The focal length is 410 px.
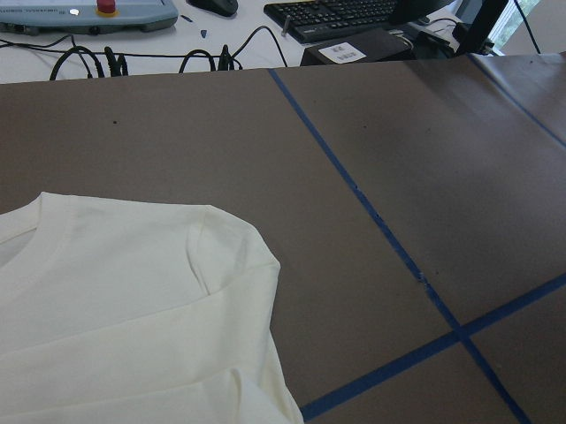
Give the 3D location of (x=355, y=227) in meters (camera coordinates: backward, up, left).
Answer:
(-0.407, -0.013, -0.072)

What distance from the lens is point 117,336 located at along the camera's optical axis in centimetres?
28.7

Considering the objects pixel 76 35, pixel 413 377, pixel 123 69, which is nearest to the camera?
pixel 413 377

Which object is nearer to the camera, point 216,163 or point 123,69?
point 216,163

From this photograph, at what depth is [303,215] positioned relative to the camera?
40.0 cm

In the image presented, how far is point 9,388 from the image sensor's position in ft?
0.83

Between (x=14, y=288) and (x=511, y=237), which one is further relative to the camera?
(x=511, y=237)

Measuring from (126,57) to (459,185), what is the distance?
0.54m

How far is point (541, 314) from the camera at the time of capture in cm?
39.3

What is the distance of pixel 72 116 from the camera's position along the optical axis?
0.41m

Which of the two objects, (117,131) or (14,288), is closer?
(14,288)

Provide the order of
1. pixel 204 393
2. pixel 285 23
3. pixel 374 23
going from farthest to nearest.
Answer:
pixel 374 23 → pixel 285 23 → pixel 204 393

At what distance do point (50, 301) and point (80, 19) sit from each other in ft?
1.77

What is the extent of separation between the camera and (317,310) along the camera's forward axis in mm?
338

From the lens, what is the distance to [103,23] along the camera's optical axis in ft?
2.20

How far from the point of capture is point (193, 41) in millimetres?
746

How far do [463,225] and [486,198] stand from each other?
0.223 feet

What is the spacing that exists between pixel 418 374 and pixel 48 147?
14.86 inches

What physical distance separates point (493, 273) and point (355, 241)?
5.70 inches

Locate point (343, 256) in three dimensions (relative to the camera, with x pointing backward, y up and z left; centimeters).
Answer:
(-38.0, -3.9, -5.6)

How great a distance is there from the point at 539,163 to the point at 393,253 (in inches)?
12.42

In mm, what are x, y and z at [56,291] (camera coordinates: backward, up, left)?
(-297, -56, 164)

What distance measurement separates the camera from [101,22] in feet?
2.19
